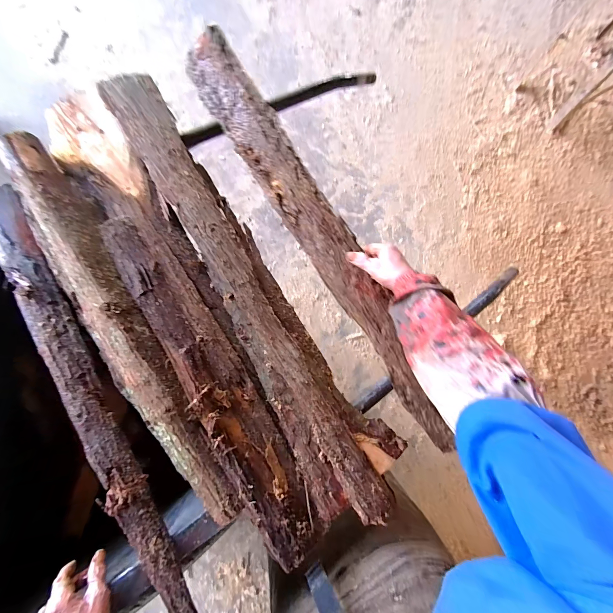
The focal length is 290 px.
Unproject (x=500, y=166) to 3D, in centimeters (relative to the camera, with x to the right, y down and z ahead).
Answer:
(97.0, -69.9, 145.9)

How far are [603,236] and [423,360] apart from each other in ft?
5.636

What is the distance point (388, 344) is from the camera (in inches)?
22.62

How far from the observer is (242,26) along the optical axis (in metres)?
1.528

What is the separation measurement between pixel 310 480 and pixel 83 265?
543 mm

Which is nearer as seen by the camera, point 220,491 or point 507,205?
point 220,491

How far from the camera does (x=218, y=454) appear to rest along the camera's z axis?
489 mm

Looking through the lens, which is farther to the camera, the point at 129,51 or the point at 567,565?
the point at 129,51

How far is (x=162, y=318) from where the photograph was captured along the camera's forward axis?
1.710 ft

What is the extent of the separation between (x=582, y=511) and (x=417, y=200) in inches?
55.67

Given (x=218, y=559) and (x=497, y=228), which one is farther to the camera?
(x=497, y=228)

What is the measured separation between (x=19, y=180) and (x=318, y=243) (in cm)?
54.8

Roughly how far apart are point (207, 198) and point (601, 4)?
260.7cm

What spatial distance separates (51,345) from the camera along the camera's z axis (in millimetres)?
504

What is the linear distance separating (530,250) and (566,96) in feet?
2.888

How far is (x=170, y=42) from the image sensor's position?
151.7 cm

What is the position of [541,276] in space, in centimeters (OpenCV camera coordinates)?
(111.1, -14.0, 138.3)

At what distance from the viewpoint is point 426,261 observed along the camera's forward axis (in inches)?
53.97

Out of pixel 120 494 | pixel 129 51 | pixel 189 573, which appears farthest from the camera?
pixel 129 51

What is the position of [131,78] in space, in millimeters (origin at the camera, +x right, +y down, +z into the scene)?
(-388, -505, 647)

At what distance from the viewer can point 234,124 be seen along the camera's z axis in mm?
635

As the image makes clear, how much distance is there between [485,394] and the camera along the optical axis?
31.7 centimetres

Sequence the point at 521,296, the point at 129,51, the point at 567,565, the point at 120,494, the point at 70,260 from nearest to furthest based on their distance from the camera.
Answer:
the point at 567,565
the point at 120,494
the point at 70,260
the point at 521,296
the point at 129,51
